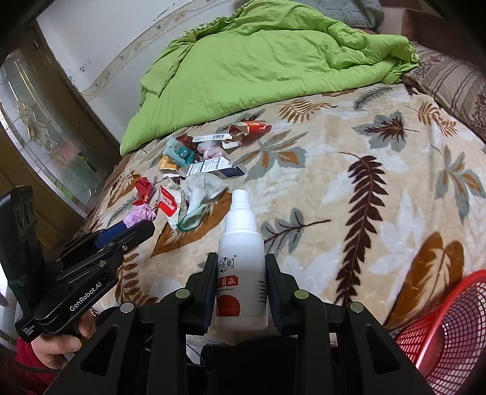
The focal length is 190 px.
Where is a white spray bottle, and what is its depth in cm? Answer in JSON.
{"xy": [241, 243], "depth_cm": 12.1}
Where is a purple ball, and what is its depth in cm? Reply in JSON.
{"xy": [140, 215], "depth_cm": 17.7}
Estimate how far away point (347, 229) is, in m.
0.188
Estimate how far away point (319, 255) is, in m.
0.187
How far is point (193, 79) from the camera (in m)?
0.542
